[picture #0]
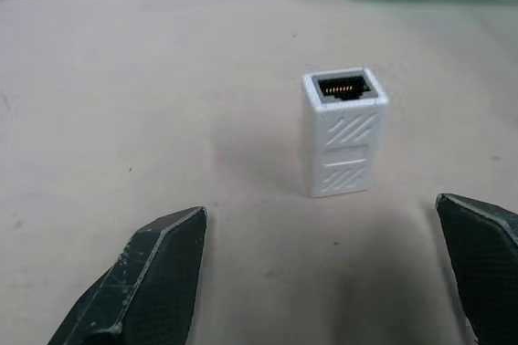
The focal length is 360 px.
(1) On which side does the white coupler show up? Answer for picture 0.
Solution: Right.
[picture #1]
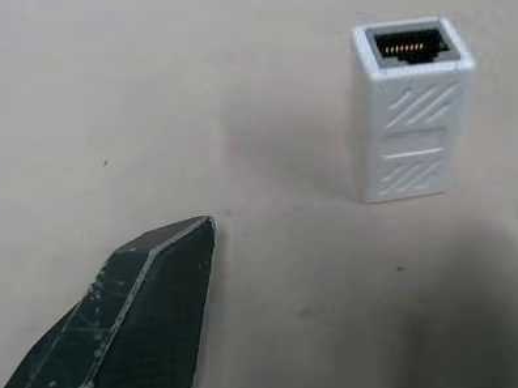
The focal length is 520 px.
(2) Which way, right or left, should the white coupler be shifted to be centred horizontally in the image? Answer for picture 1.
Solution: Left.
